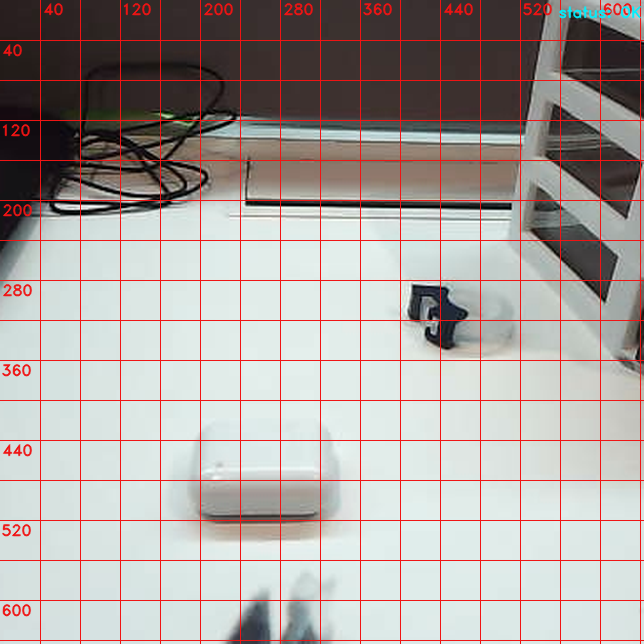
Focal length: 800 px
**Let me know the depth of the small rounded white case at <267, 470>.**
11.9 inches

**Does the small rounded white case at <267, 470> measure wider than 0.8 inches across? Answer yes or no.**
yes

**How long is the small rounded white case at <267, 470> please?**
2.2 inches

